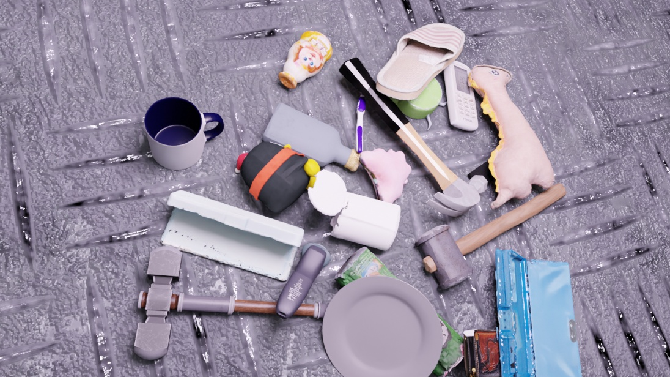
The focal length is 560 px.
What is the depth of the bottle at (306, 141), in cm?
93.1
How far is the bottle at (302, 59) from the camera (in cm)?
97.1
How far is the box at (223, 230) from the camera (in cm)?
83.6
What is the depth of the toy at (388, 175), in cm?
94.5
